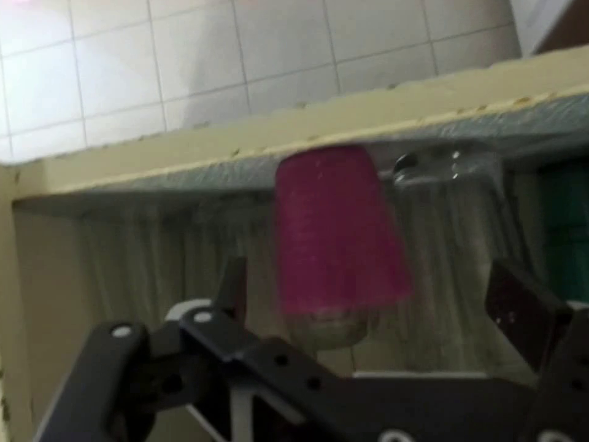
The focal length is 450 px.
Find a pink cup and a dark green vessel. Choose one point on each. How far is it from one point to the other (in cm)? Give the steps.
Pink cup: at (338, 227), depth ≈ 23.0 cm
Dark green vessel: at (578, 232), depth ≈ 41.3 cm
Difference in the image plane ≈ 24.3 cm
Depth difference = 41.3 - 23.0 = 18.3 cm
Total distance = √(difference in the image plane² + depth difference²) = √(24.3² + 18.3²) = 30.4 cm
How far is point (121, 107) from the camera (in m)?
0.566
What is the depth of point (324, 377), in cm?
8.7
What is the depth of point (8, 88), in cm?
59.4
